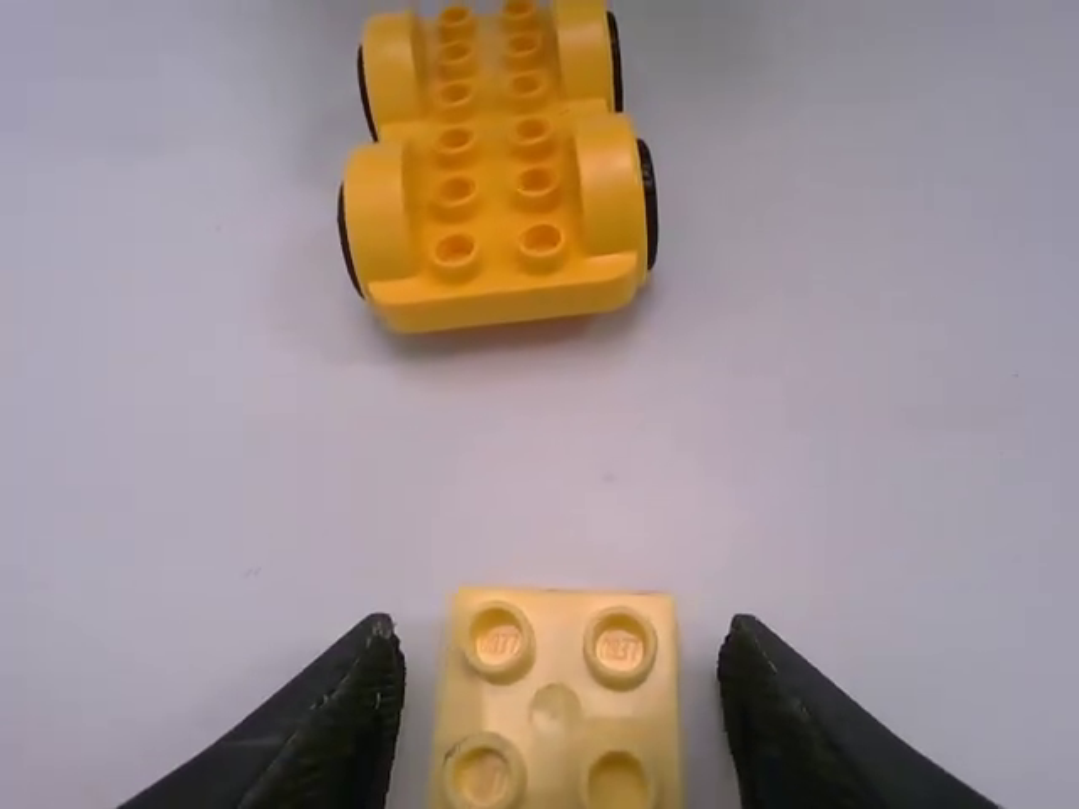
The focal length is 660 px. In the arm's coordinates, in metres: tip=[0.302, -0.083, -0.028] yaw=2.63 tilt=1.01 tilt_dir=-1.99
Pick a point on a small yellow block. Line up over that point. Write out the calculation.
Small yellow block: pixel (558, 715)
Spot straight below the gripper: (557, 649)
Error right in the image ~ 0.001 m
Error up in the image ~ -0.010 m
Image right, in the arm's axes = (cos(yaw), sin(yaw)) = (cos(2.63), sin(2.63)) = (-0.872, 0.490)
Image up, in the arm's axes = (-sin(yaw), cos(yaw)) = (-0.490, -0.872)
Move = error right * image right + error up * image up = 0.001 * (-0.872, 0.490) + (-0.010) * (-0.490, -0.872) = (0.004, 0.009) m
New position = tip + move = (0.302, -0.083) + (0.004, 0.009) = (0.306, -0.074) m
Distance to move = sqrt(0.004**2 + 0.009**2) = 0.010 m
Lined up to begin with (within 0.02 m)? 0.010 < 0.02, so yes
